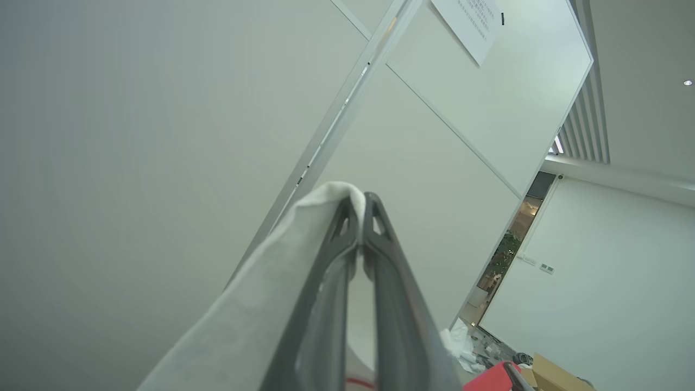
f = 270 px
Q1. How far is it from the spot at pixel x=430, y=42 over to the spot at pixel x=196, y=138? Answer in inches. Answer in a sentence.
A1. Taking depth into account, the spot at pixel x=430, y=42 and the spot at pixel x=196, y=138 are 30.5in apart.

Q2. How far is it from the spot at pixel x=256, y=229 over to the spot at pixel x=193, y=26? Answer in inches. Answer in a sentence.
A2. Taking depth into account, the spot at pixel x=256, y=229 and the spot at pixel x=193, y=26 are 18.9in apart.

Q3. How far is it from the spot at pixel x=454, y=122 over to the spot at pixel x=250, y=79? Answer in inches. Answer in a sentence.
A3. Taking depth into account, the spot at pixel x=454, y=122 and the spot at pixel x=250, y=79 are 29.3in apart.

